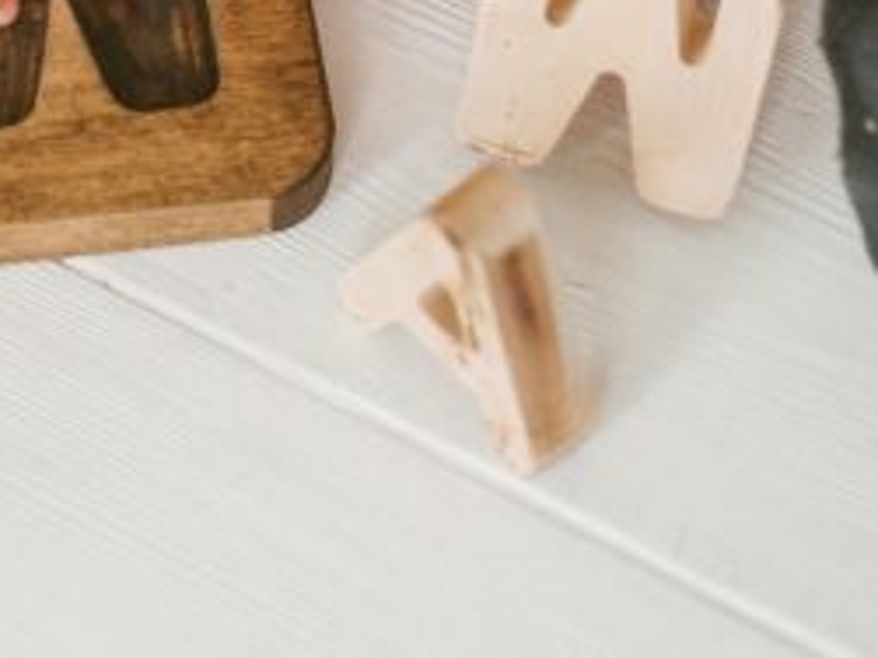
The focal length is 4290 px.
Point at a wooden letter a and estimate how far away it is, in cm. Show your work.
Pixel: (480, 309)
Opposite edges: (428, 211), (554, 453)
Apparent size = √((554 - 428)² + (453 - 211)²) = 273 px
Physical size ≈ 6.1 cm
Distance from the camera = focal length · physical size / apparent size = 4290 · 6.1 / 273 = 95.9 cm
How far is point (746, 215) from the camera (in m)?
1.029
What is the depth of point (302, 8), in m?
1.036
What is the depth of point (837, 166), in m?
1.037
